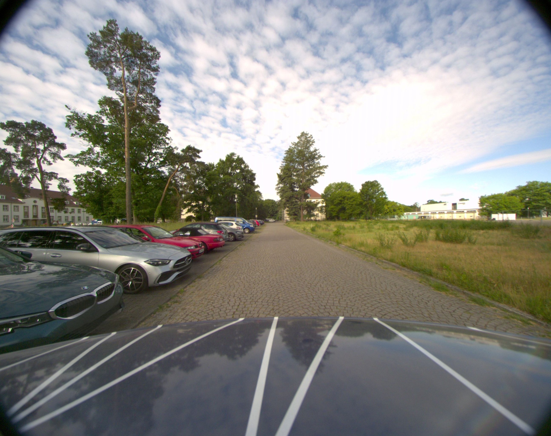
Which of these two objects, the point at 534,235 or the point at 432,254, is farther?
the point at 534,235

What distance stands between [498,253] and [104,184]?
3213 inches

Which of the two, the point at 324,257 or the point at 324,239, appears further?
the point at 324,239

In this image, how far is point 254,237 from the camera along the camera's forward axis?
754 inches

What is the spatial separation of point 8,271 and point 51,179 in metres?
57.9

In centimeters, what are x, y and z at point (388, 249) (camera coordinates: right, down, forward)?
(495, 128, 855)

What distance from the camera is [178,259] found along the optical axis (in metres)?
4.93

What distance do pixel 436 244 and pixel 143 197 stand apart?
49723 mm

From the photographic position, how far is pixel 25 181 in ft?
126

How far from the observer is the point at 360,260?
7.75 m

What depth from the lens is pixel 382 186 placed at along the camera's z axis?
52.6 metres

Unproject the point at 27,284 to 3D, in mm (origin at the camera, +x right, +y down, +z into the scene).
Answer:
(-3266, 841, 2539)

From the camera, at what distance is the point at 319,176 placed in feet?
198

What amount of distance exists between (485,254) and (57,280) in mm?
12123

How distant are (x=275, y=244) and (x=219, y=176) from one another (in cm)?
6282

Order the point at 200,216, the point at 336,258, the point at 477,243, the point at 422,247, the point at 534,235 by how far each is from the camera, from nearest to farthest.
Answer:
1. the point at 336,258
2. the point at 422,247
3. the point at 477,243
4. the point at 534,235
5. the point at 200,216

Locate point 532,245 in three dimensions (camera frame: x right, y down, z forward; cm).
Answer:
(1145, 115, 865)

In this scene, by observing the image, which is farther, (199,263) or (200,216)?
(200,216)

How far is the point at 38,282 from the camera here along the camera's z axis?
2.63 meters

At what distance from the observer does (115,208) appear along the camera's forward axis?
193ft

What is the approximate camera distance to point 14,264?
304 cm

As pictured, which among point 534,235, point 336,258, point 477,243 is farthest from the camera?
point 534,235

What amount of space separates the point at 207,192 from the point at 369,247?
202ft
